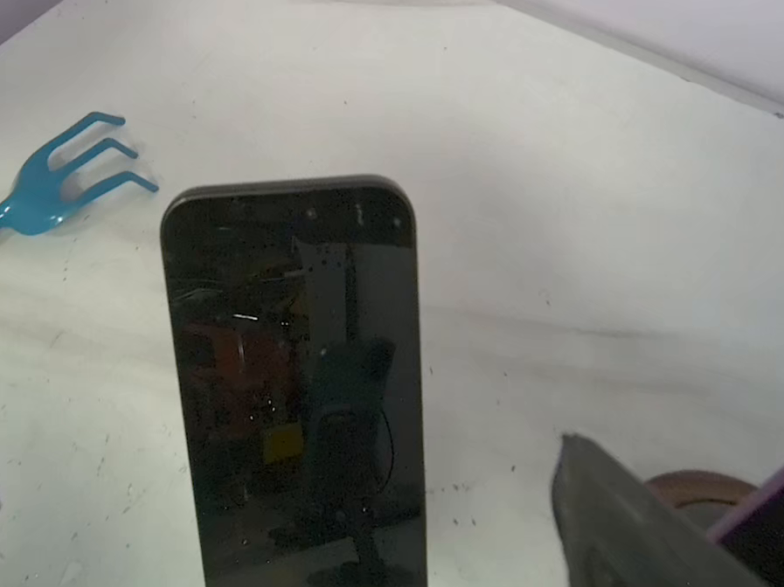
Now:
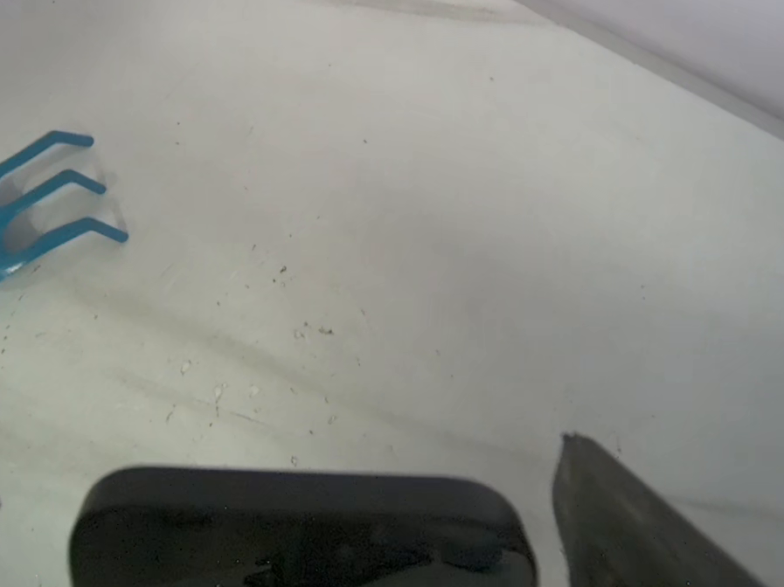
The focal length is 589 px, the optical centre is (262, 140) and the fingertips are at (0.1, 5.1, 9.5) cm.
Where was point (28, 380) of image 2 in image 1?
[87, 298]
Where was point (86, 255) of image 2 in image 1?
[126, 204]
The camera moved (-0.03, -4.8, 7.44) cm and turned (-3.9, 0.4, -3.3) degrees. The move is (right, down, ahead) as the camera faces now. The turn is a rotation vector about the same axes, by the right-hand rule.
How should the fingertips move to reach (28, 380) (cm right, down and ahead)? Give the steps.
Match in image 1: (87, 298)
Lens distortion: small
Without the rotation = (87, 298) rotated by (3.9, -0.4, 3.3) degrees = (78, 246)
Shift in y = 246 - 380 = -134 px
Pixels from centre = 246 - 140 = 106 px
Depth = (focal length * move down - pixels from centre * move ahead) / shift = (589 * (-4.8) - 106 * 7.44) / (-134) = (-2827.2 - 788.64) / (-134) = -3615.84 / (-134) = 27.0 cm
Right of the camera: about -10.7 cm
Down from the camera: about 10.3 cm
From the fingertips = (right, down, depth) - fingertips = (-10.7, 10.3, 27.0) - (0.1, 5.1, 9.5) = (-10.8, 5.2, 17.5) cm
Is that point where the fingertips would close? no
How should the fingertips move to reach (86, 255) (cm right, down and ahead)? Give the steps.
Match in image 1: (126, 204)
Lens distortion: small
Without the rotation = (126, 204) rotated by (3.9, -0.4, 3.3) degrees = (120, 156)
Shift in y = 156 - 255 = -99 px
Pixels from centre = 156 - 140 = 16 px
Depth = (focal length * move down - pixels from centre * move ahead) / shift = (589 * (-4.8) - 16 * 7.44) / (-99) = (-2827.2 - 119.04) / (-99) = -2946.24 / (-99) = 29.8 cm
Right of the camera: about -8.9 cm
Down from the camera: about 5.4 cm
From the fingertips = (right, down, depth) - fingertips = (-8.9, 5.4, 29.8) - (0.1, 5.1, 9.5) = (-9.0, 0.3, 20.3) cm
Is that point where the fingertips would close? no
